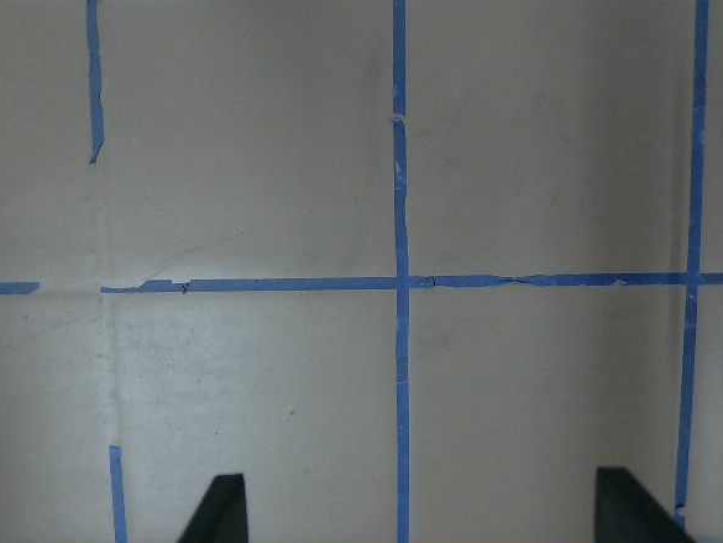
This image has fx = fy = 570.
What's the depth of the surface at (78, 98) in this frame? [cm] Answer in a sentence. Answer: The z-distance from the camera to the surface at (78, 98) is 47 cm.
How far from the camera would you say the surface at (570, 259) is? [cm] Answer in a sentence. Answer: In camera coordinates, the surface at (570, 259) has a depth of 47 cm.
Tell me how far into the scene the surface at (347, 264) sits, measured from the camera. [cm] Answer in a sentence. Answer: The distance between the lens and the surface at (347, 264) is 47 cm.
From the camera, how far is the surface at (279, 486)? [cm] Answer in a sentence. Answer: The surface at (279, 486) sits 49 cm from the camera.
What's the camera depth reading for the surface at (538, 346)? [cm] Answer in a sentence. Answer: The surface at (538, 346) has a depth from the camera of 48 cm.
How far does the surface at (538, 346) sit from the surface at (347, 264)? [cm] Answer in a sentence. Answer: Taking depth into account, the surface at (347, 264) and the surface at (538, 346) are 17 cm apart.
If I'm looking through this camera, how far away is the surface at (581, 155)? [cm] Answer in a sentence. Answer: Along the camera's viewing axis, the surface at (581, 155) is 46 cm out.
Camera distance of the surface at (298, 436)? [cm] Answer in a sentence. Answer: The surface at (298, 436) sits 49 cm from the camera.
